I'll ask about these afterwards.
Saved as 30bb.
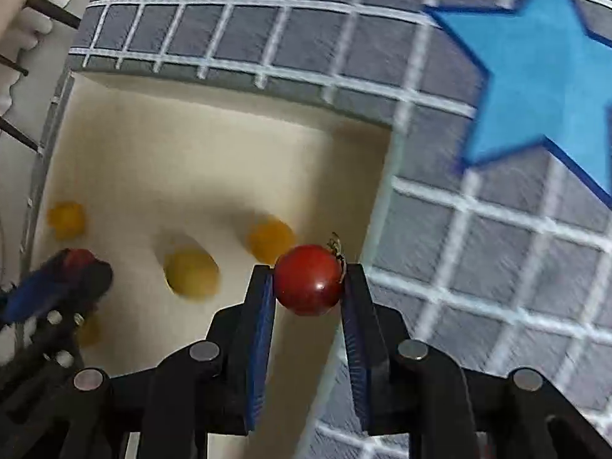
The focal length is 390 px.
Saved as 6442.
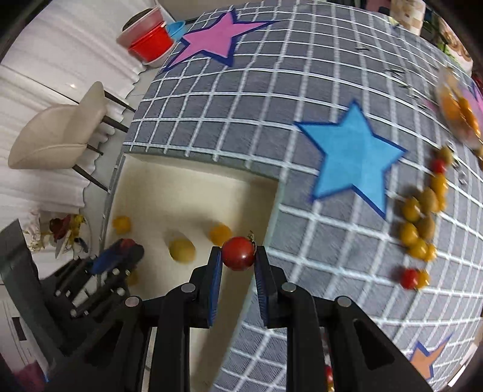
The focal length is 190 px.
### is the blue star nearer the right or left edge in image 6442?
right

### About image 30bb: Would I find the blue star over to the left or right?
right

